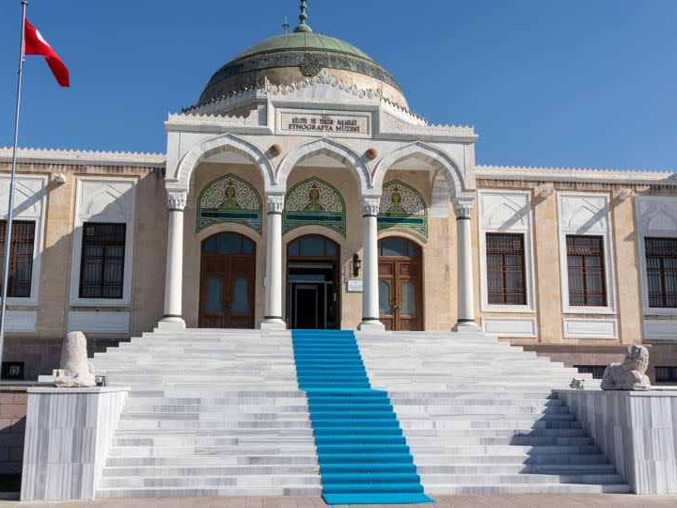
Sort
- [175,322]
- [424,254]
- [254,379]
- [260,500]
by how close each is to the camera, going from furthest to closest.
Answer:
[424,254] → [175,322] → [254,379] → [260,500]

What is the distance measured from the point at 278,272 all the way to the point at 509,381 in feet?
18.4

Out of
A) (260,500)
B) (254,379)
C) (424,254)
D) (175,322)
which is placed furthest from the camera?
(424,254)

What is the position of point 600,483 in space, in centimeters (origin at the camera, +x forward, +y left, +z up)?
(1002, -353, -309)

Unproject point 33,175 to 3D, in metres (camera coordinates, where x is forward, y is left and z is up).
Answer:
(17.63, 7.39, 1.90)

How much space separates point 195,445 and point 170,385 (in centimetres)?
243

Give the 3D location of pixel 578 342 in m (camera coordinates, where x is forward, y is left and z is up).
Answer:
(18.49, -5.99, -2.21)

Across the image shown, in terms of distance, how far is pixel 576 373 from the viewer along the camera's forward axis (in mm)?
14539

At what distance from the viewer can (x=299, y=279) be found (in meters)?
18.9

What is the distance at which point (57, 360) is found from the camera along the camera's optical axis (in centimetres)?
1682

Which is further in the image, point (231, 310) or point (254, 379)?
point (231, 310)

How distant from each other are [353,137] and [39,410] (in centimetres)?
989

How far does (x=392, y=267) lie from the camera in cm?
1882

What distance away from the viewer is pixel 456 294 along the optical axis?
18.8m

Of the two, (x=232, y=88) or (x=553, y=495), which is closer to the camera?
(x=553, y=495)

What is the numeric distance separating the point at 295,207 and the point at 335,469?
984cm

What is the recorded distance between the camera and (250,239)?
60.6ft

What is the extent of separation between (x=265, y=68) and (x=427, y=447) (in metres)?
13.8

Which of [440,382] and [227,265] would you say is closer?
[440,382]

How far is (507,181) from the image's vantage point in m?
19.1

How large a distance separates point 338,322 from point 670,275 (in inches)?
339

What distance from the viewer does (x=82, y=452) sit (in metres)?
9.22

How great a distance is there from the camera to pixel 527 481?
9.83 m
